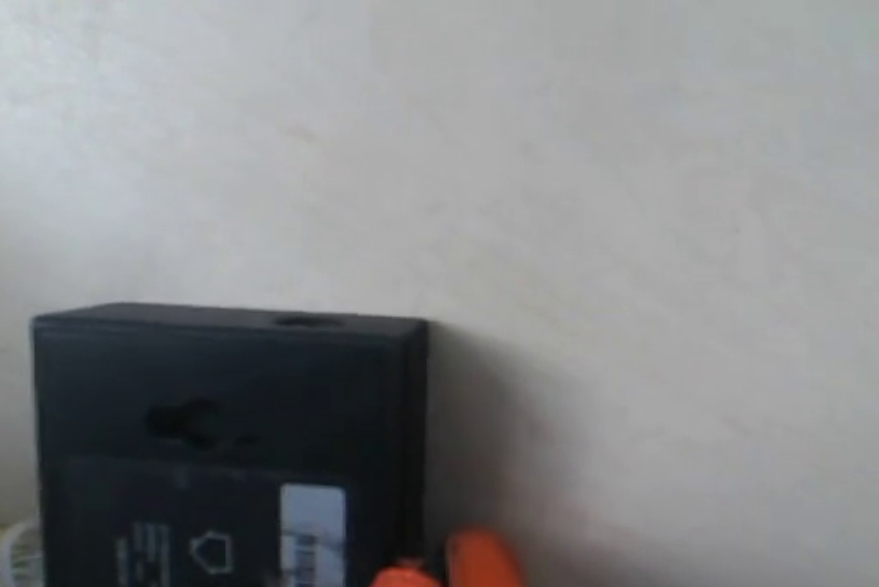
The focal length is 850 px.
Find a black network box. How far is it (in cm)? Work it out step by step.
Position in the image: (231, 455)
Endpoints: (47, 565), (384, 565)
Span in pixels = 384 - 47 = 337 px
True span ≈ 4.8 cm
Distance from the camera = focal length * true span / span in pixels = 850 * 4.8 / 337 = 12.1 cm
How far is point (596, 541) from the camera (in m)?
0.135
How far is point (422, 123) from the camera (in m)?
0.130
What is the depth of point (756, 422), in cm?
12.7
